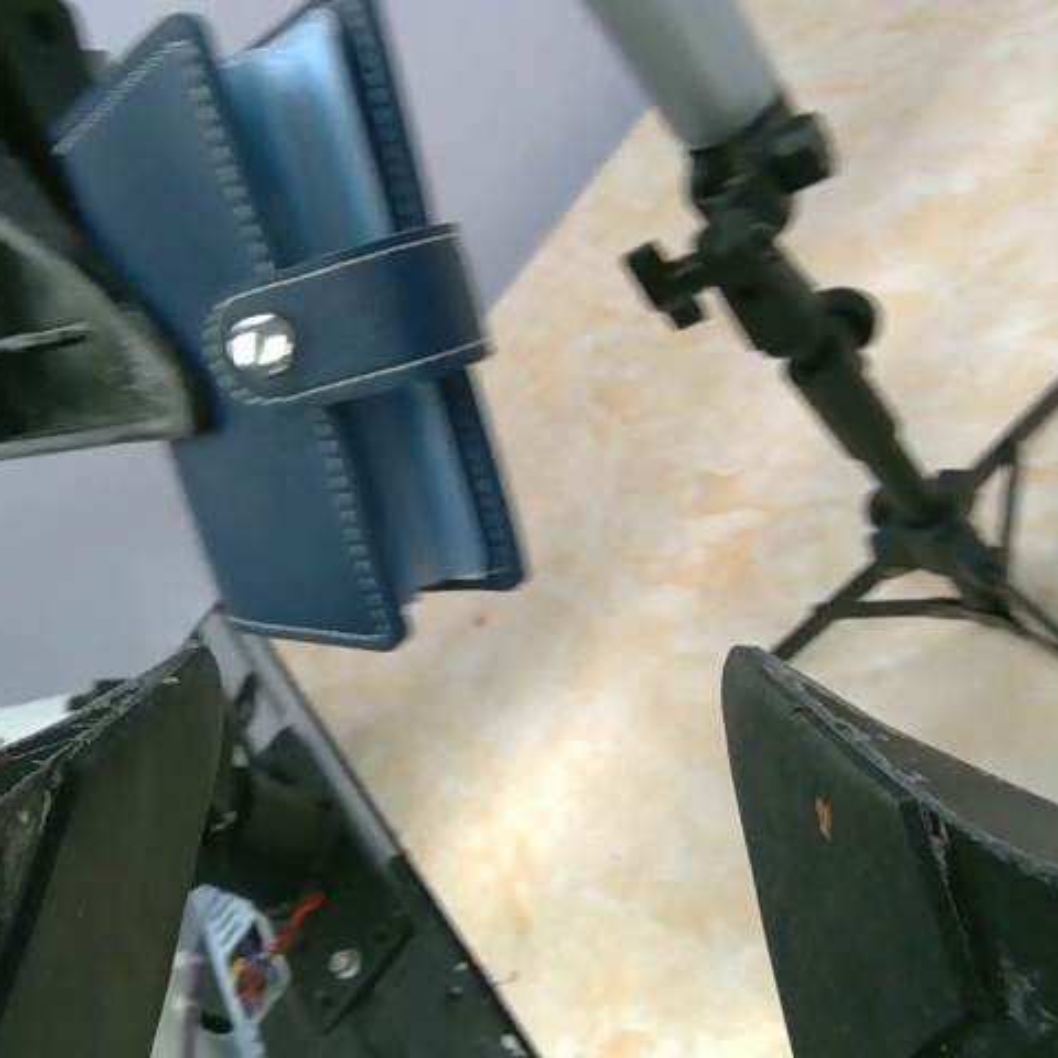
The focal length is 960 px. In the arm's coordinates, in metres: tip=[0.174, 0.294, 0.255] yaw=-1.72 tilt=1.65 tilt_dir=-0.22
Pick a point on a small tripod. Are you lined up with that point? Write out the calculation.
Small tripod: at (805, 325)
Where the gripper would land, going straight down: below the image
Gap right in the image ≈ 0.057 m
Gap up in the image ≈ 0.120 m
Image right, in the arm's axes = (cos(yaw), sin(yaw)) = (cos(-1.72), sin(-1.72)) = (-0.149, -0.989)
Image up, in the arm's axes = (-sin(yaw), cos(yaw)) = (0.989, -0.149)
Move = gap right · image right + gap up · image up = 0.057 · (-0.149, -0.989) + 0.120 · (0.989, -0.149) = (0.110, -0.074) m
Goal = tip + move = (0.174, 0.294) + (0.110, -0.074) = (0.284, 0.220) m
Length of the move = √(0.110² + (-0.074)²) = 0.133 m
Lined up (within 0.02 m)? 0.133 ≥ 0.02, so no
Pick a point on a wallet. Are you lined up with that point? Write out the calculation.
Wallet: at (234, 159)
Where the gripper would land, going straight down: below the image
Gap right in the image ≈ 0.009 m
Gap up in the image ≈ 0.051 m
Image right, in the arm's axes = (cos(yaw), sin(yaw)) = (cos(-1.72), sin(-1.72)) = (-0.149, -0.989)
Image up, in the arm's axes = (-sin(yaw), cos(yaw)) = (0.989, -0.149)
Move = gap right · image right + gap up · image up = 0.009 · (-0.149, -0.989) + 0.051 · (0.989, -0.149) = (0.049, -0.016) m
Goal = tip + move = (0.174, 0.294) + (0.049, -0.016) = (0.223, 0.278) m
Length of the move = √(0.049² + (-0.016)²) = 0.052 m
Lined up (within 0.02 m)? 0.052 ≥ 0.02, so no
